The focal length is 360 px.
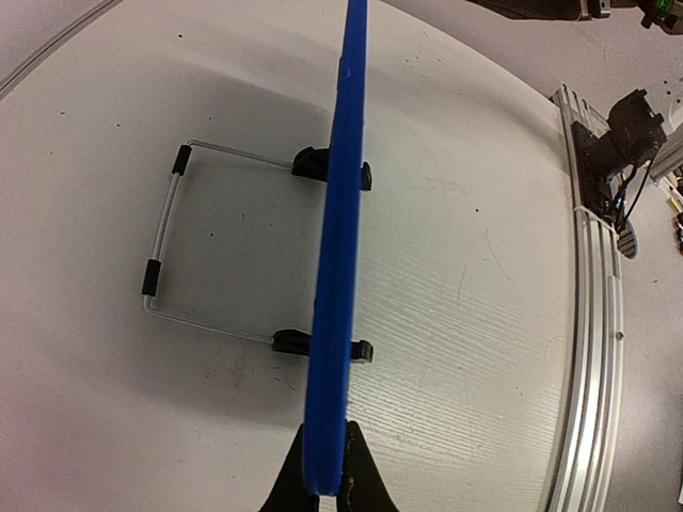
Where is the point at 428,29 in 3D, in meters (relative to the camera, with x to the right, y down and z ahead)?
(0.160, -0.367, 0.515)

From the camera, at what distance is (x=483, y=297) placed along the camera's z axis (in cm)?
32.5

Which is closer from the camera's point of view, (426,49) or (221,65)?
(221,65)

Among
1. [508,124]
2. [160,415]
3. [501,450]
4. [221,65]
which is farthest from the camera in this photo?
[508,124]

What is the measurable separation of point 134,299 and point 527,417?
0.357 meters

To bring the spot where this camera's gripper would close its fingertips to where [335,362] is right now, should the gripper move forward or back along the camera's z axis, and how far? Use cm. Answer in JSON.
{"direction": "back", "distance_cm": 3.9}

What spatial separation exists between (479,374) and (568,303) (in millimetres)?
162

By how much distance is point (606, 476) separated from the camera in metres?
0.266

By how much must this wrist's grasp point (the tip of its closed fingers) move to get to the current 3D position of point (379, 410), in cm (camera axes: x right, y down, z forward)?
(3.6, 7.1, 16.4)

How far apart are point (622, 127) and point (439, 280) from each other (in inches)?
14.82

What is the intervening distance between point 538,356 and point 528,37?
0.530 m

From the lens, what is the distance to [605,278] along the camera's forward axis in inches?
14.88

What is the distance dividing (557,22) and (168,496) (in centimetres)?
78.9

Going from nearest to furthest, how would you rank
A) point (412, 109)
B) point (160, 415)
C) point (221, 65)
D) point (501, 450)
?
point (160, 415), point (501, 450), point (221, 65), point (412, 109)

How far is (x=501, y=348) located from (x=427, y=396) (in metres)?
0.093

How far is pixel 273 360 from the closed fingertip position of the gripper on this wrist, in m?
0.167

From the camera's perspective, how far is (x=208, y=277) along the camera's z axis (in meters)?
0.264

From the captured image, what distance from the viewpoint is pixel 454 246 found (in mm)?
338

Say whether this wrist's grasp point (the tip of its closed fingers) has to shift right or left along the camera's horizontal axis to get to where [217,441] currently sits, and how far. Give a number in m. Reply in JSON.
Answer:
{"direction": "left", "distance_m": 0.080}

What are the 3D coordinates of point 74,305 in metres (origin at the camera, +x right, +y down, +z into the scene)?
(-0.195, 0.042, 0.225)

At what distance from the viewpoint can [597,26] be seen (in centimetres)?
42.3

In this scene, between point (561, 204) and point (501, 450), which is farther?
point (561, 204)

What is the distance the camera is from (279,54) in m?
0.389

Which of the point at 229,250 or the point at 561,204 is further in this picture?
the point at 561,204

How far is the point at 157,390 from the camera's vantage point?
220mm

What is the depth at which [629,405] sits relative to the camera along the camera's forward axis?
31.4 centimetres

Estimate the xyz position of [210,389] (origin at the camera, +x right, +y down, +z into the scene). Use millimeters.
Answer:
(-85, 98, 232)
